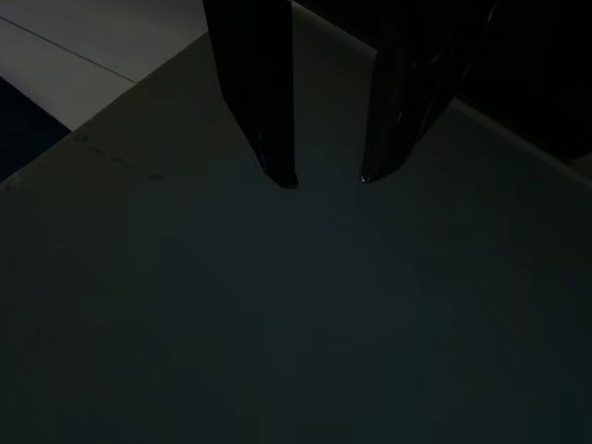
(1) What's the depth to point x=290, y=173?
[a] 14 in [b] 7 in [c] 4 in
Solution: [c] 4 in
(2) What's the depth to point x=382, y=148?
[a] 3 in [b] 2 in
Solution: [a] 3 in
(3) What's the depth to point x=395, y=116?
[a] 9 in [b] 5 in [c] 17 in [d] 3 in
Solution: [d] 3 in
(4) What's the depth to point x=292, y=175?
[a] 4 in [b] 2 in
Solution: [a] 4 in
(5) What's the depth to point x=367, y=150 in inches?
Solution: 4 in
